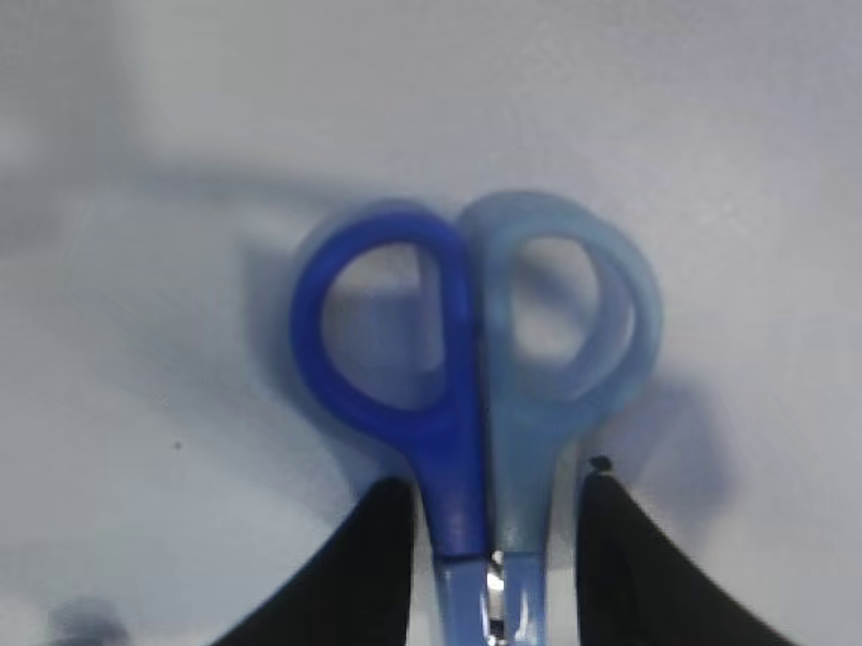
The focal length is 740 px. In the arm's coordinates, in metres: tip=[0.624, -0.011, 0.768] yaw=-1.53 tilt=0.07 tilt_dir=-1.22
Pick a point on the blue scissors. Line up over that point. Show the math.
Blue scissors: pixel (481, 448)
Going straight down, the gripper lands at: (494, 530)
Error right in the picture ~ -0.002 m
Error up in the picture ~ 0.016 m
Picture right, in the arm's axes = (cos(yaw), sin(yaw)) = (cos(-1.53), sin(-1.53)) = (0.041, -0.999)
Picture up, in the arm's axes = (-sin(yaw), cos(yaw)) = (0.999, 0.041)
Move = error right * picture right + error up * picture up = -0.002 * (0.041, -0.999) + 0.016 * (0.999, 0.041) = (0.016, 0.003) m
Target = tip + move = (0.624, -0.011) + (0.016, 0.003) = (0.640, -0.008) m
Distance to move = sqrt(0.016**2 + 0.003**2) = 0.016 m
Lined up before moving (within 0.02 m)? 0.016 < 0.02, so yes
